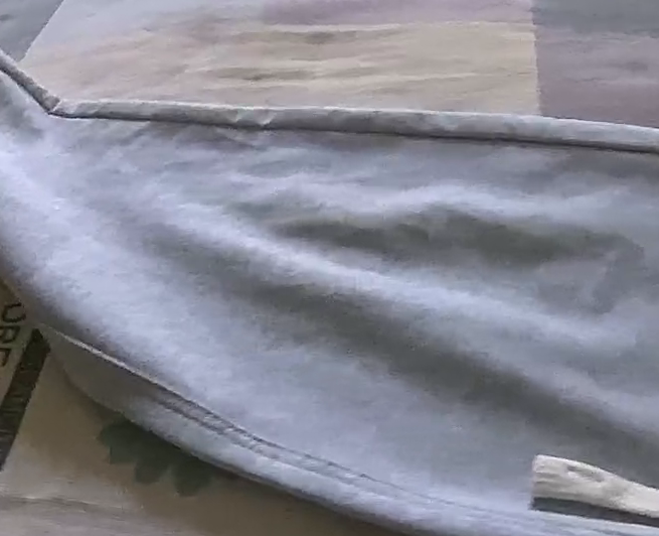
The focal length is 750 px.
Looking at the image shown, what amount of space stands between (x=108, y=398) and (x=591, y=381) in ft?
0.623

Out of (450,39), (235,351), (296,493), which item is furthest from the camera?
(450,39)

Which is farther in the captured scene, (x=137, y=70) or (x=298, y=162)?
(x=137, y=70)

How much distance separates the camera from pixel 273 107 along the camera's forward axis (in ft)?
1.311

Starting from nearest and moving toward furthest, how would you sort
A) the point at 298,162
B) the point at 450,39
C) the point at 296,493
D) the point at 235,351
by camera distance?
the point at 296,493 < the point at 235,351 < the point at 298,162 < the point at 450,39

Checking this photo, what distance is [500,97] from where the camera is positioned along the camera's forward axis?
39.0 cm

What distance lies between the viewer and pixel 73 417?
29.1 cm

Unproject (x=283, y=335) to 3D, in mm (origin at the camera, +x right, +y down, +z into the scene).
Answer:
(-19, 27, 305)

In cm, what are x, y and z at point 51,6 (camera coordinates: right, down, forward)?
(-21.1, -21.4, 53.8)

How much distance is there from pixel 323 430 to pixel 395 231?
0.103 m

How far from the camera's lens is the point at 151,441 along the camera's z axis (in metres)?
0.280

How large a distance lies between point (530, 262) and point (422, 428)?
93 millimetres

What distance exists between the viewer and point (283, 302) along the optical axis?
0.315 metres

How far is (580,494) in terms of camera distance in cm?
23.9

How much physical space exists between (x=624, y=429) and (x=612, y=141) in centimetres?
16.2

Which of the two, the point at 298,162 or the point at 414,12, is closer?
the point at 298,162

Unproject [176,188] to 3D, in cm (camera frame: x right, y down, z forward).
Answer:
(-7.6, -4.1, 37.2)

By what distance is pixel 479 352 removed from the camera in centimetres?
28.7

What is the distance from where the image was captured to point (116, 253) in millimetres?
340

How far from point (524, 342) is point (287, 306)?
9.9cm

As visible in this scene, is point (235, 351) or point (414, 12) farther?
point (414, 12)

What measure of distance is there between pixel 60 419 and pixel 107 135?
182 millimetres

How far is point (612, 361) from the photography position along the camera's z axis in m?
0.277
